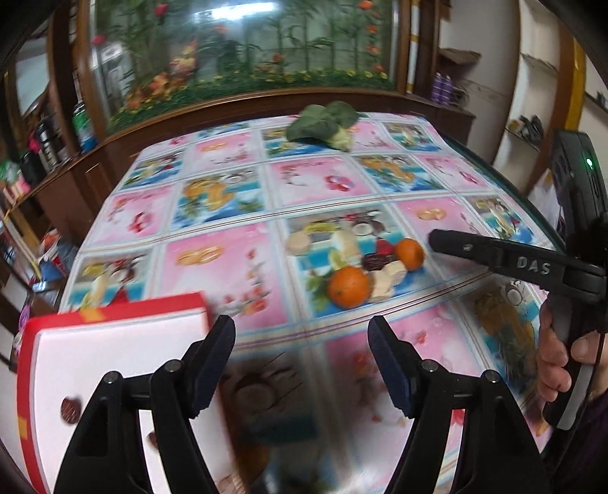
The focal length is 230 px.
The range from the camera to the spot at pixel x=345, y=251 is 23 cm.
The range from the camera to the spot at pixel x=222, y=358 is 9 cm.
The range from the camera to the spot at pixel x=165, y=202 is 30 cm.
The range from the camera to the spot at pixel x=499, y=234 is 25 cm.
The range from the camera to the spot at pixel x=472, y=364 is 15 cm.
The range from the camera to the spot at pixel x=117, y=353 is 15 cm.
